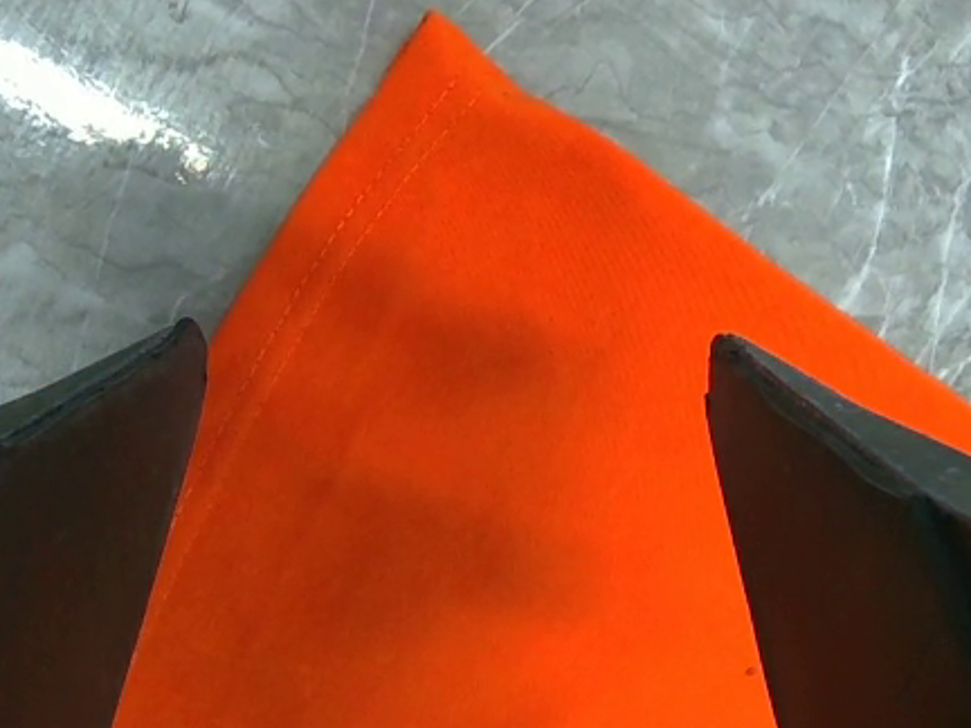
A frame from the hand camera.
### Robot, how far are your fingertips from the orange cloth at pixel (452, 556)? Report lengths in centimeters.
9.6 cm

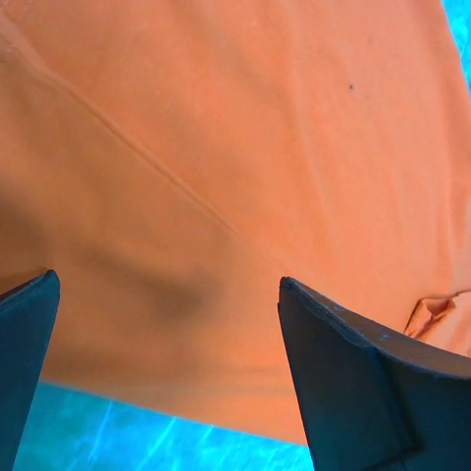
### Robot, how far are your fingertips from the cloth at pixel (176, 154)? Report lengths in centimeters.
6.8 cm

